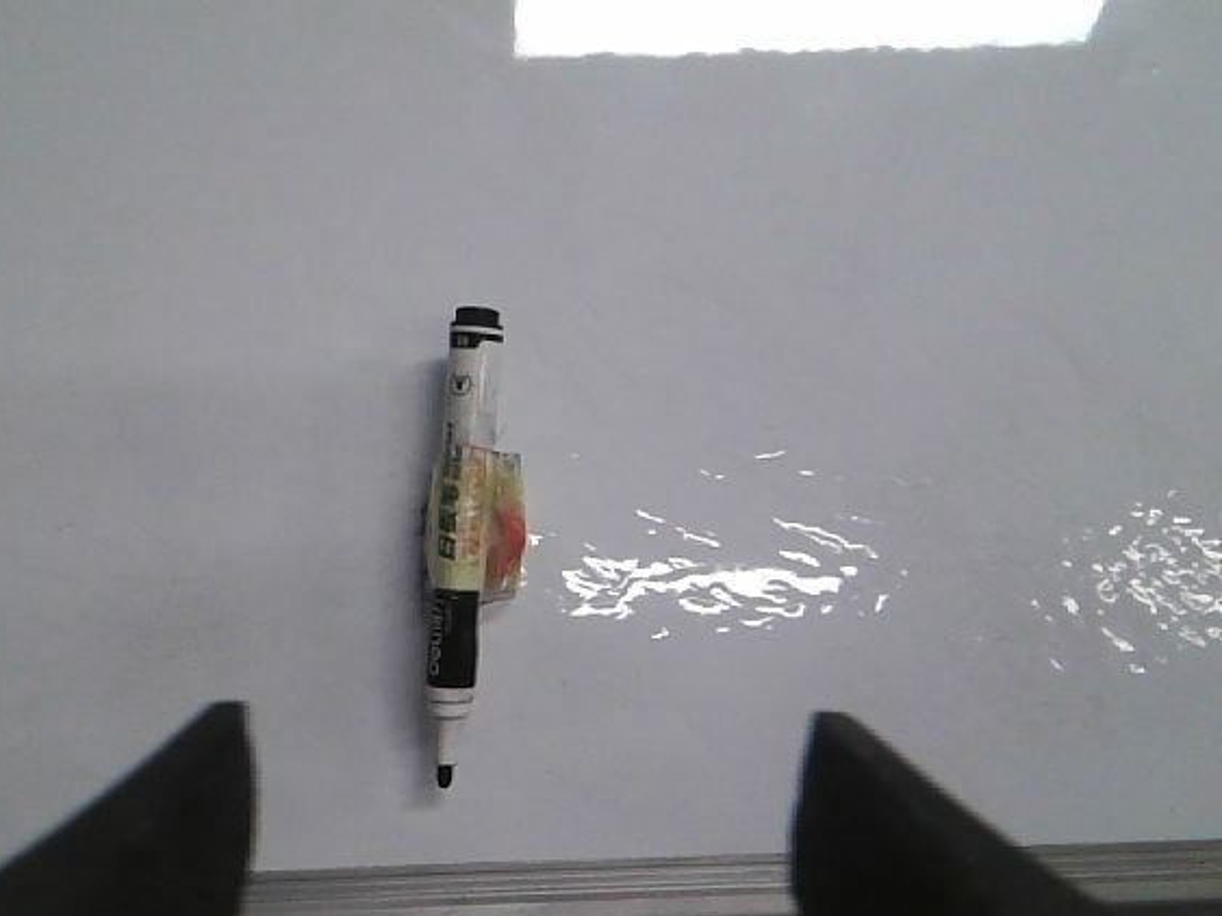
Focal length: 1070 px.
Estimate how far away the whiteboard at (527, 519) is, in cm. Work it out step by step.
Physical size ≈ 24.2 cm
Edges: (527, 64), (527, 862)
Size in the image = 862 − 64 = 798 px
Distance from the camera = focal length × physical size / size in the image = 1070 × 24.2 / 798 = 32.4 cm
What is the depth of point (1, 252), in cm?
31.5
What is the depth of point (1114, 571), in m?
0.34
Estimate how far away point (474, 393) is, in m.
0.30
